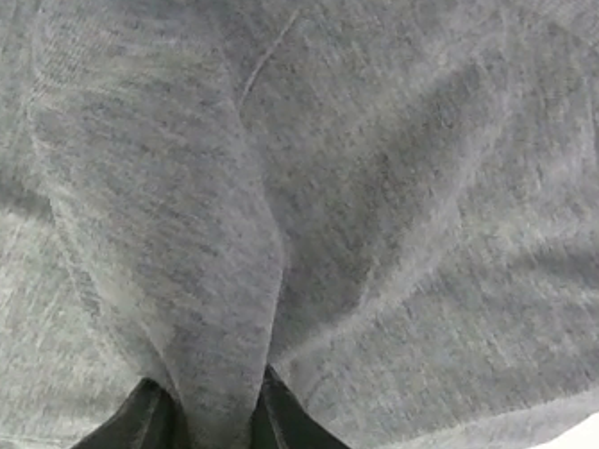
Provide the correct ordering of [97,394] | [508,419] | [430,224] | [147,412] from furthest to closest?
[508,419], [97,394], [430,224], [147,412]

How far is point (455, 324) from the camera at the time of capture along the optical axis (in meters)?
0.187

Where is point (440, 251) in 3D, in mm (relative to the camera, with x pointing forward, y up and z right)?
(171, -7, 33)

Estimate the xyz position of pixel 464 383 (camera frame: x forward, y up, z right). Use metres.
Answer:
(0.195, -0.044, 0.045)

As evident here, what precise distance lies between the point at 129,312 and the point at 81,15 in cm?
5.5

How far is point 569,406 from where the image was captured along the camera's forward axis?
0.234 metres

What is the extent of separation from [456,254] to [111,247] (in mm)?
86

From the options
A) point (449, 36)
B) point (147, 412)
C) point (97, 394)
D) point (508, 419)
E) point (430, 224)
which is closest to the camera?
point (147, 412)

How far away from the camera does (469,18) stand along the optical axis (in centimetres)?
13.7

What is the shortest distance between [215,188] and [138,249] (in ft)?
0.059

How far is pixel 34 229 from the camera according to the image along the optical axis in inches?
5.61

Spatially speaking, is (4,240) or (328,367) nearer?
(4,240)

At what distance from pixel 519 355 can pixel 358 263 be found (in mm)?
58

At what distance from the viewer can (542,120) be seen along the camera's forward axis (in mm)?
155

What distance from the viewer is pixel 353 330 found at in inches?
7.04

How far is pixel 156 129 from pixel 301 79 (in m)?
0.031

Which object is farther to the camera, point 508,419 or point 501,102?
point 508,419

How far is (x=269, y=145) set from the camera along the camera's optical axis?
0.143 metres

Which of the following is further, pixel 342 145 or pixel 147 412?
pixel 342 145

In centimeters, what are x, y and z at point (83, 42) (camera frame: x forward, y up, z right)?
(11.6, 3.0, -3.6)

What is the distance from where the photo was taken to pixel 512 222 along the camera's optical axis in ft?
0.557

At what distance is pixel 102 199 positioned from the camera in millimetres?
124

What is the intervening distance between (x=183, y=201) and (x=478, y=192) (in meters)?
0.071
